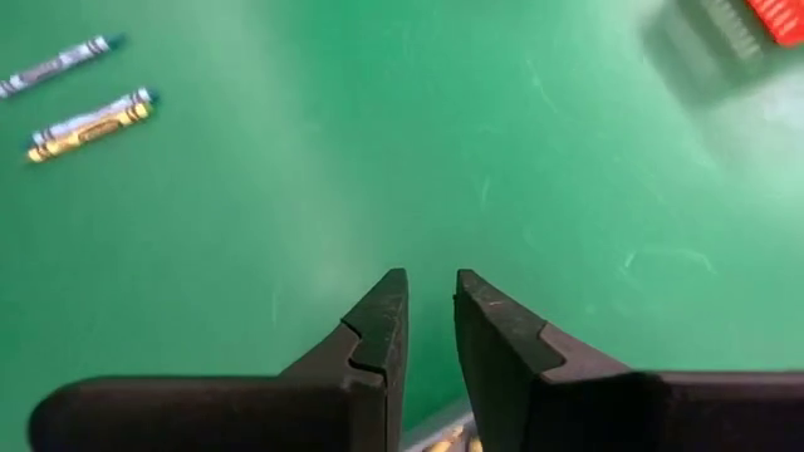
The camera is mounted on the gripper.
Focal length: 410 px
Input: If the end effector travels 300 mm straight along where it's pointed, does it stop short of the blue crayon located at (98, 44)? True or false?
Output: false
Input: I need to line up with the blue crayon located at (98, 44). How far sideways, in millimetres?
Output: left by 217
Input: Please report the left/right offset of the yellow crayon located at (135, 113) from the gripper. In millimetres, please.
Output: left by 184
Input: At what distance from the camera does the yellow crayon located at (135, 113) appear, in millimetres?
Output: 268
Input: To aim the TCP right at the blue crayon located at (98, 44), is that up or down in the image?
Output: up
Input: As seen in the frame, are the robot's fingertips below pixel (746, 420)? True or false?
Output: false
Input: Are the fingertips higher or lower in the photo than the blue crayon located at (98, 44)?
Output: lower
